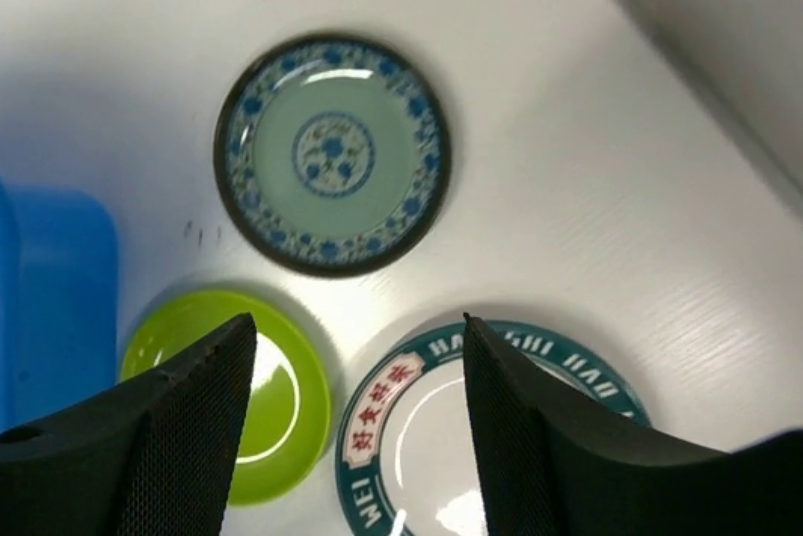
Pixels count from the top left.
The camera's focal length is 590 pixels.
How far in the gripper's pointing direction does the saucer seen at x=331, y=159 lie beyond the fingertips? Give it in millimeters. Number only. Answer: 205
teleop check: sideways distance from claw to the saucer seen at x=331, y=159? Give it in millimeters. Number only. Use signs: + is right. Answer: -26
Along the approach axis only, how far from the fingertips to the green plate seen at x=287, y=415? Give it in millimeters. Number only. Answer: 92
Would you need to slide right to line up with the green plate seen at x=287, y=415? Answer: nope
